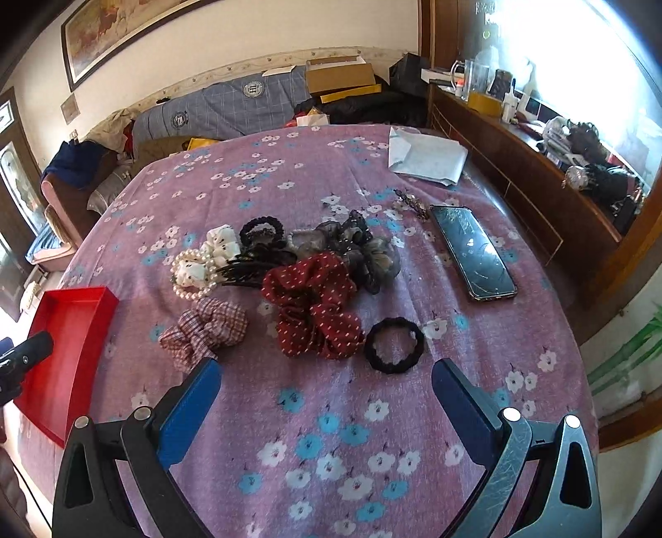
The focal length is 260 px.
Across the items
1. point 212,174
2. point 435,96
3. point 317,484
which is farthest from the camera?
point 435,96

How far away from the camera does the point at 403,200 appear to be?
0.35 meters

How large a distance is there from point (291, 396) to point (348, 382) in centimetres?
5.1

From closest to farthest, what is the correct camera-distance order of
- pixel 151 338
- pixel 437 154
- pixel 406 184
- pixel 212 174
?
1. pixel 151 338
2. pixel 406 184
3. pixel 437 154
4. pixel 212 174

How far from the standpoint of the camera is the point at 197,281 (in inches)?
10.28

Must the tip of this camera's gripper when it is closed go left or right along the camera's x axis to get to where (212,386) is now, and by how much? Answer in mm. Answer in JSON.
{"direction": "left", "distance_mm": 51}

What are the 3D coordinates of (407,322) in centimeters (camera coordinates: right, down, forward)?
(7.7, 3.5, 23.3)

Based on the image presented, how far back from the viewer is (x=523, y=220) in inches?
17.45

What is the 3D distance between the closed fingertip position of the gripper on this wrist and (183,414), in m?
0.08

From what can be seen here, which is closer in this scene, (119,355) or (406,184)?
(119,355)

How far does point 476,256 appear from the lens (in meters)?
0.27

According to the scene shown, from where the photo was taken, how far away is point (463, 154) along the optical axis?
43.4 cm

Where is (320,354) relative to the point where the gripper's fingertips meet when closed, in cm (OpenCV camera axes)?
(-0.7, 2.2, 8.1)

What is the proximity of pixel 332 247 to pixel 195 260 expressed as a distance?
166mm

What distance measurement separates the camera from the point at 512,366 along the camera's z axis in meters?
0.20

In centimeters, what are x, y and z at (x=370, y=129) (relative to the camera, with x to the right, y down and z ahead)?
(10.8, -38.4, 53.4)

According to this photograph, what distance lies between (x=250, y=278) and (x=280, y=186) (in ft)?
0.67

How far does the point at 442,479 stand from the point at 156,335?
324 millimetres

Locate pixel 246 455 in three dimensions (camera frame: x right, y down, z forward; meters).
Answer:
(-0.068, 0.143, 0.171)

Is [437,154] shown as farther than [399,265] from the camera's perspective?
Yes

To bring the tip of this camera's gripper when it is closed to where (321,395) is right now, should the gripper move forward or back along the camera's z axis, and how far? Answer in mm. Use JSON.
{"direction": "forward", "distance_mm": 73}

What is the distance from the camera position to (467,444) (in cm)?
6.8

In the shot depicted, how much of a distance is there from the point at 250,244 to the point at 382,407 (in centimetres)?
23.6

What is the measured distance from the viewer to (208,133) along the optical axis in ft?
4.26

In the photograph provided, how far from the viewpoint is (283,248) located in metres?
0.27

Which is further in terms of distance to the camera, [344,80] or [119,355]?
[344,80]

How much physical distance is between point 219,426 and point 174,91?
220.5 cm
